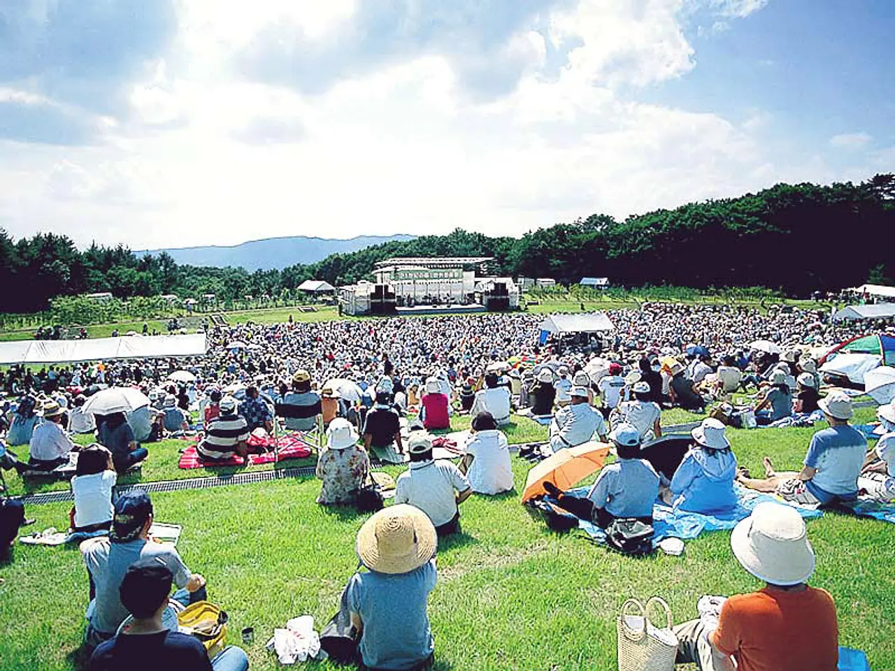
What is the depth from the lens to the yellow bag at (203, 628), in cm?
344.7
